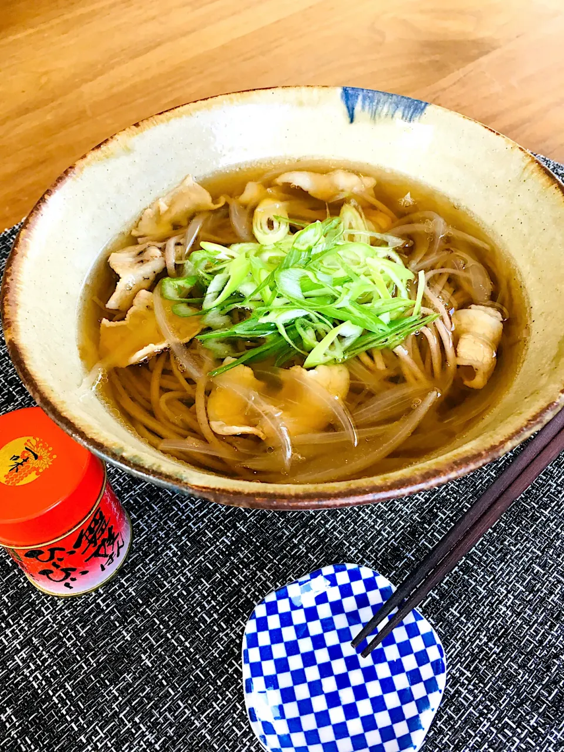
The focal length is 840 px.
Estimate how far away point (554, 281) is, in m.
0.332
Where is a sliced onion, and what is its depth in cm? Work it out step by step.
Pixel: (368, 450)
Edges: (295, 481), (437, 395)
Size in the image = √((437 − 295)² + (481 − 395)²) = 166 px
Actual size ≈ 6.3 cm
Distance from the camera = focal length × actual size ÷ size in the image = 840 × 6.3 ÷ 166 = 31.9 cm
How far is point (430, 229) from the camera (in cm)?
38.5
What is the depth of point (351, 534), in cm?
34.0
